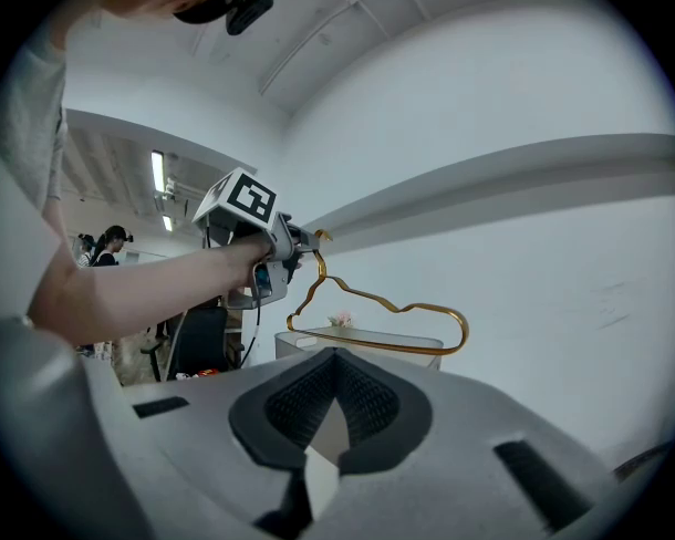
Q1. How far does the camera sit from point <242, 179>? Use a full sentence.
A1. From the lens, point <242, 179> is about 15.7 centimetres away.

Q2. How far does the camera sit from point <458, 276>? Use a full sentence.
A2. From the lens, point <458, 276> is about 49.1 centimetres away.

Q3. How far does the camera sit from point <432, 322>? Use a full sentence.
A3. From the lens, point <432, 322> is about 52.9 centimetres away.

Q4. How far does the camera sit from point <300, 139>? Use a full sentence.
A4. From the lens, point <300, 139> is about 113.9 centimetres away.

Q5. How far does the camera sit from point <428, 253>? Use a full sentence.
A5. From the lens, point <428, 253> is about 57.1 centimetres away.

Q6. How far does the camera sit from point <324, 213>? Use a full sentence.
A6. From the lens, point <324, 213> is about 76.3 centimetres away.

